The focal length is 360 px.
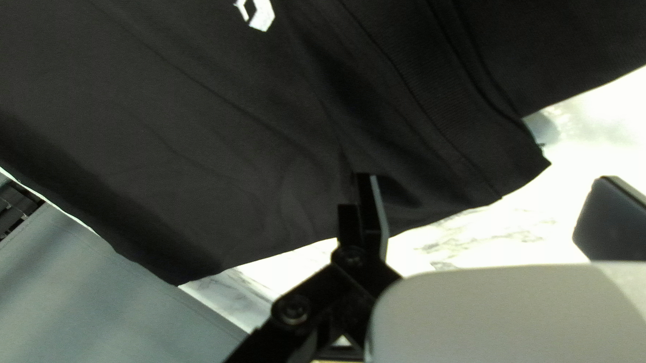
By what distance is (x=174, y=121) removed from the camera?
0.880 ft

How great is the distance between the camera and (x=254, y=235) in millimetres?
355

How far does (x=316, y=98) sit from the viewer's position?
19.6 centimetres

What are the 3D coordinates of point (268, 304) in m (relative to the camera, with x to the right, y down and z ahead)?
(-0.076, 0.155, 0.495)

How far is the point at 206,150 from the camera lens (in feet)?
0.92

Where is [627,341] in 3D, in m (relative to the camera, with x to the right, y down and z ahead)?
(0.052, 0.026, 0.062)

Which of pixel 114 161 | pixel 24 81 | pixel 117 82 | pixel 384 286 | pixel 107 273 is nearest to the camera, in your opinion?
pixel 384 286

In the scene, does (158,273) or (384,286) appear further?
(158,273)

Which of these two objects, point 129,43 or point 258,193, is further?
point 258,193

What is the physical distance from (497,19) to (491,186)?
0.08 m

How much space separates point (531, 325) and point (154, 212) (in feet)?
1.36

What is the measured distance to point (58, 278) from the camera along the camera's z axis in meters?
0.54

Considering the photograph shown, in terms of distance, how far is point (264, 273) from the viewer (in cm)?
42.2

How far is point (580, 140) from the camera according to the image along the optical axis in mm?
165

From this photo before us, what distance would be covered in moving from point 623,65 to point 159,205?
39.1cm

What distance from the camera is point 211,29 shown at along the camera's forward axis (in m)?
0.20

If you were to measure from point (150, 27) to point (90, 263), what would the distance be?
1.636 feet

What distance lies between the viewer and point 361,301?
94 mm

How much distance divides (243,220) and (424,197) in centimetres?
19.4

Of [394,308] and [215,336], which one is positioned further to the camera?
[215,336]

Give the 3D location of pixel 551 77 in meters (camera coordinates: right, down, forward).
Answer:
(0.088, -0.044, 0.141)

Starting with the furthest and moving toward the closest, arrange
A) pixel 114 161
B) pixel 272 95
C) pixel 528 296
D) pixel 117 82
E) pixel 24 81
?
1. pixel 114 161
2. pixel 24 81
3. pixel 117 82
4. pixel 272 95
5. pixel 528 296

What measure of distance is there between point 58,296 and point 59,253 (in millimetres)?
64
